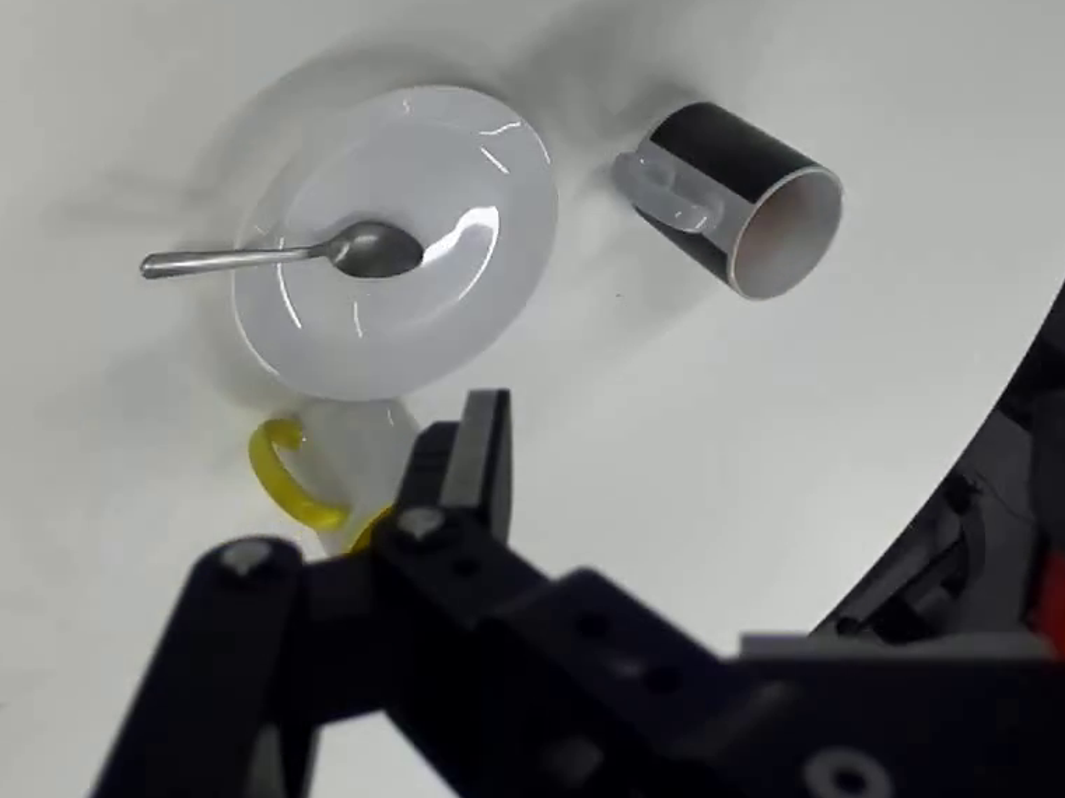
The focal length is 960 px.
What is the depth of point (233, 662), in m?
0.09
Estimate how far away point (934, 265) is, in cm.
89.1
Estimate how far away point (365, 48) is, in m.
0.45
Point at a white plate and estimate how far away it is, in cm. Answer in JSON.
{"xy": [428, 161], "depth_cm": 49.9}
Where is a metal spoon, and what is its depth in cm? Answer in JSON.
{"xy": [372, 252], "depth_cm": 50.3}
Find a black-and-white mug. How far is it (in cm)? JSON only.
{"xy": [734, 192], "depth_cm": 53.0}
